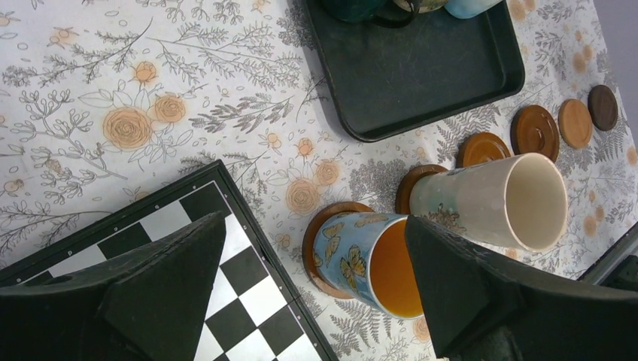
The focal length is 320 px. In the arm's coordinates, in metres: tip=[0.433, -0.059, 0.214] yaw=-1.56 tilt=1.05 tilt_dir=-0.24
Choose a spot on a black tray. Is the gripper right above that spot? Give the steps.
Black tray: at (411, 74)
Spot straight below the gripper: (244, 224)
Offset right in the picture ≈ 0.218 m
Offset up in the picture ≈ 0.199 m
Picture right, in the arm's axes = (cos(yaw), sin(yaw)) = (cos(-1.56), sin(-1.56)) = (0.011, -1.000)
Picture up, in the arm's axes = (-sin(yaw), cos(yaw)) = (1.000, 0.011)
Move = offset right × picture right + offset up × picture up = 0.218 × (0.011, -1.000) + 0.199 × (1.000, 0.011) = (0.201, -0.216) m
New position = tip + move = (0.433, -0.059) + (0.201, -0.216) = (0.634, -0.275) m
Distance to move = √(0.201² + (-0.216)²) = 0.295 m
Lined up (within 0.02 m)? 0.295 ≥ 0.02, so no
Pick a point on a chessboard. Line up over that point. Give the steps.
Chessboard: at (259, 327)
Spot straight below the gripper: (244, 224)
Offset right in the picture ≈ 0.018 m
Offset up in the picture ≈ -0.099 m
Picture right, in the arm's axes = (cos(yaw), sin(yaw)) = (cos(-1.56), sin(-1.56)) = (0.011, -1.000)
Picture up, in the arm's axes = (-sin(yaw), cos(yaw)) = (1.000, 0.011)
Move = offset right × picture right + offset up × picture up = 0.018 × (0.011, -1.000) + (-0.099) × (1.000, 0.011) = (-0.099, -0.019) m
New position = tip + move = (0.433, -0.059) + (-0.099, -0.019) = (0.334, -0.078) m
Distance to move = √((-0.099)² + (-0.019)²) = 0.101 m
Lined up to begin with (within 0.02 m)? 0.101 ≥ 0.02, so no
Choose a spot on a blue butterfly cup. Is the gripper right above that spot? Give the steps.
Blue butterfly cup: at (348, 235)
Spot straight below the gripper: (244, 224)
Offset right in the picture ≈ 0.080 m
Offset up in the picture ≈ -0.010 m
Picture right, in the arm's axes = (cos(yaw), sin(yaw)) = (cos(-1.56), sin(-1.56)) = (0.011, -1.000)
Picture up, in the arm's axes = (-sin(yaw), cos(yaw)) = (1.000, 0.011)
Move = offset right × picture right + offset up × picture up = 0.080 × (0.011, -1.000) + (-0.010) × (1.000, 0.011) = (-0.009, -0.080) m
New position = tip + move = (0.433, -0.059) + (-0.009, -0.080) = (0.424, -0.139) m
Distance to move = √((-0.009)² + (-0.080)²) = 0.081 m
Lined up (within 0.02 m)? 0.081 ≥ 0.02, so no
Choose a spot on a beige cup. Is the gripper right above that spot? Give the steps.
Beige cup: at (497, 201)
Spot straight below the gripper: (244, 224)
Offset right in the picture ≈ 0.198 m
Offset up in the picture ≈ 0.020 m
Picture right, in the arm's axes = (cos(yaw), sin(yaw)) = (cos(-1.56), sin(-1.56)) = (0.011, -1.000)
Picture up, in the arm's axes = (-sin(yaw), cos(yaw)) = (1.000, 0.011)
Move = offset right × picture right + offset up × picture up = 0.198 × (0.011, -1.000) + 0.020 × (1.000, 0.011) = (0.022, -0.198) m
New position = tip + move = (0.433, -0.059) + (0.022, -0.198) = (0.455, -0.257) m
Distance to move = √(0.022² + (-0.198)²) = 0.199 m
Lined up (within 0.02 m)? 0.199 ≥ 0.02, so no
